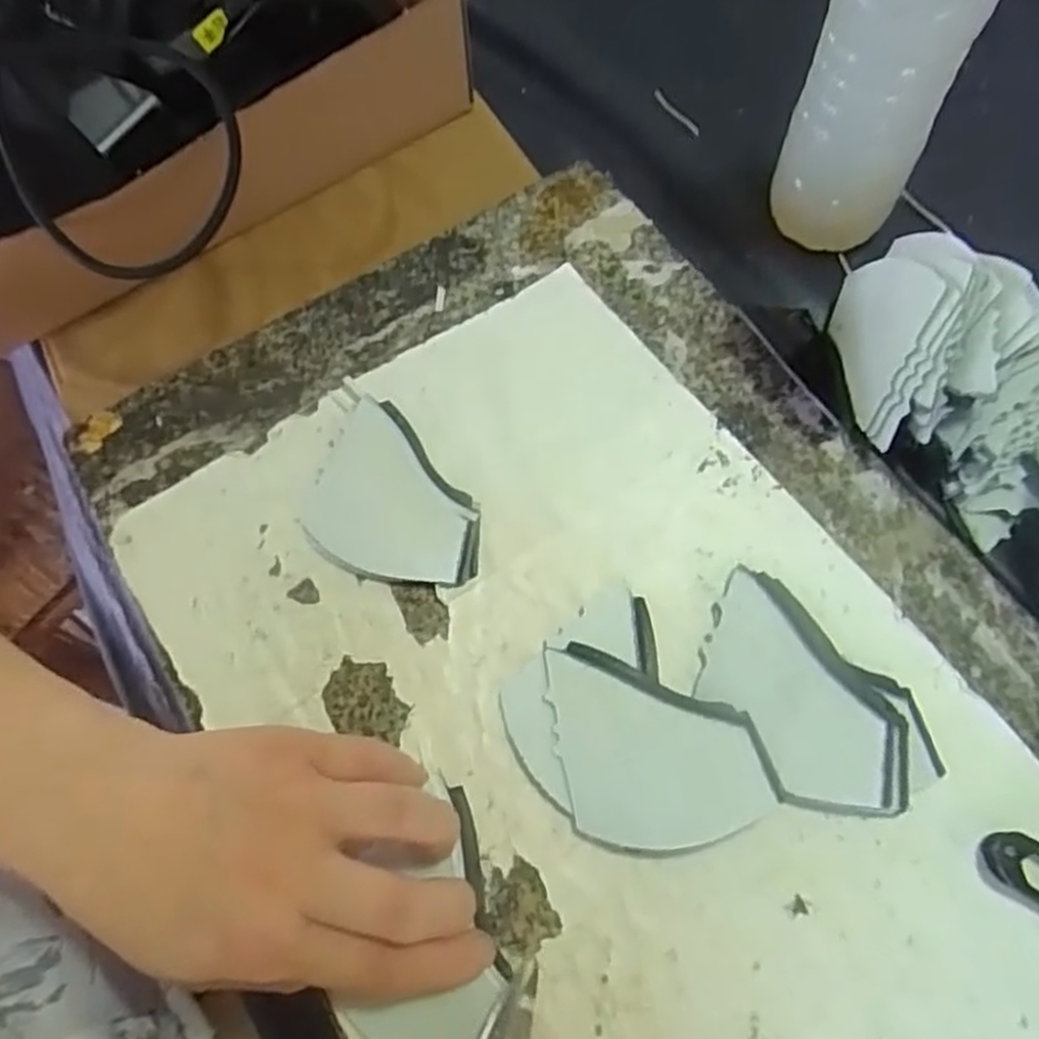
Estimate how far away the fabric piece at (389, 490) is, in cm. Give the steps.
Edge pixels: (388, 400), (388, 584)
True size ~ 8.1 cm
Apparent size = 584 - 400 = 184 px
Focal length ~ 780 px
Distance from the camera = focal length * true size / apparent size = 780 * 8.1 / 184 = 34.3 cm
